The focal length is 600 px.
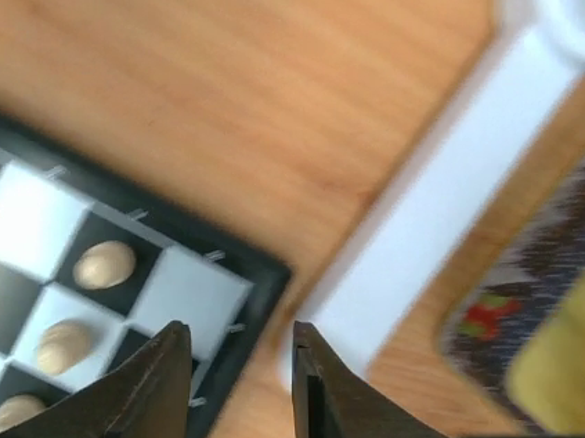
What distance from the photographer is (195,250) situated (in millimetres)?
215

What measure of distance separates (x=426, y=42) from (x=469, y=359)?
0.411 feet

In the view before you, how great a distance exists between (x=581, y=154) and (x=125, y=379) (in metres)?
0.22

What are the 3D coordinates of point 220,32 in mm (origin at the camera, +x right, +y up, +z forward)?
(-28, 71, 230)

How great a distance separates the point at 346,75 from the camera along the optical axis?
0.783ft

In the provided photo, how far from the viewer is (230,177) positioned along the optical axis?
0.23 metres

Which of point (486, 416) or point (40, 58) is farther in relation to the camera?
point (486, 416)

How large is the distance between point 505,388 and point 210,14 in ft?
0.56

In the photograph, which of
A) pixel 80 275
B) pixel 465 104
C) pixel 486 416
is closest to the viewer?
pixel 80 275

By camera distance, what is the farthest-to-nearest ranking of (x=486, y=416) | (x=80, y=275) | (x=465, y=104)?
(x=486, y=416) → (x=465, y=104) → (x=80, y=275)

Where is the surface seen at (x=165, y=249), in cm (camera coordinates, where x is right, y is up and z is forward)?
(-4.6, -1.1, 21.4)

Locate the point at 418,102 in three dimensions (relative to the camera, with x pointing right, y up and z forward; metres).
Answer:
(0.050, 0.046, 0.244)

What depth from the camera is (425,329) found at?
24.8 cm

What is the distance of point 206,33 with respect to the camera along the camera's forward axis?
0.752 ft

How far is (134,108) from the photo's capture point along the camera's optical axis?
22.6cm

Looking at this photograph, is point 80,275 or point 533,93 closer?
point 80,275

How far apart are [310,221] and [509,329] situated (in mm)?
84

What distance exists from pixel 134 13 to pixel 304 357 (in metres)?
0.16

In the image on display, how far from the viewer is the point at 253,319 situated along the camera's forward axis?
22.0cm

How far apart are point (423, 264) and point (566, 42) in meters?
0.10

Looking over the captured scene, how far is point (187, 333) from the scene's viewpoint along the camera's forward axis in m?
0.14

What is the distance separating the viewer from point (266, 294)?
22.0 cm

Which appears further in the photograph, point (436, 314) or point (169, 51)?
point (436, 314)
